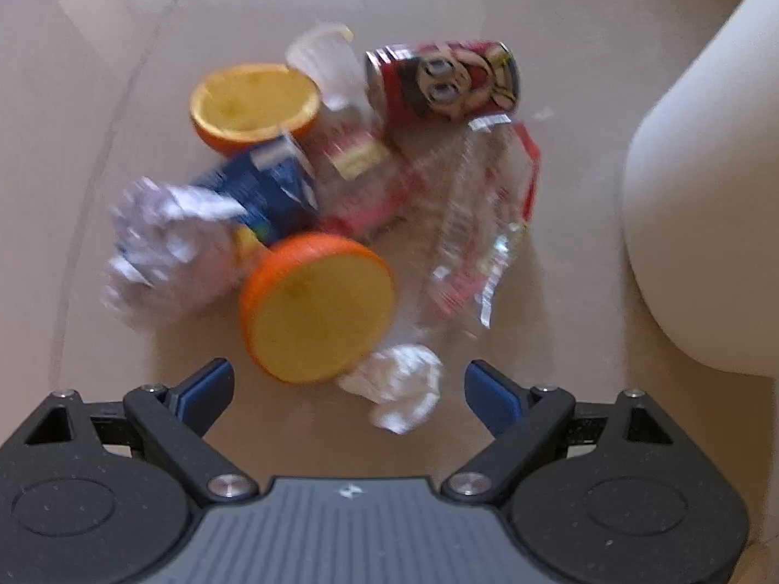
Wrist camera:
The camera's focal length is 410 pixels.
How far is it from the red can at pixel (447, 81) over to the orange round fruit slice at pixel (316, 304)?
About 145 mm
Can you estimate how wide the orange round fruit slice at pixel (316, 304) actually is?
About 70 mm
